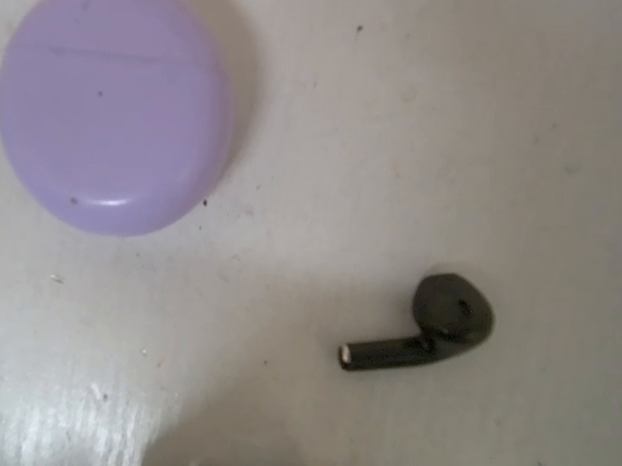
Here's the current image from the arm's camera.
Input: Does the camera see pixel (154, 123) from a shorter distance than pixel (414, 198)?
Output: yes
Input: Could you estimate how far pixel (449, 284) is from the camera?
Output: 9.8 cm
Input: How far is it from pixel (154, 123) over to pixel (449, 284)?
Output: 7.1 cm
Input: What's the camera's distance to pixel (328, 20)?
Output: 10.1 cm
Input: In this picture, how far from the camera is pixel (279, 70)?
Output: 9.9 cm
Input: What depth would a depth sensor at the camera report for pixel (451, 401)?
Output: 10.3 cm
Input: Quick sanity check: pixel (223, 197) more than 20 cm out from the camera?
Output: no
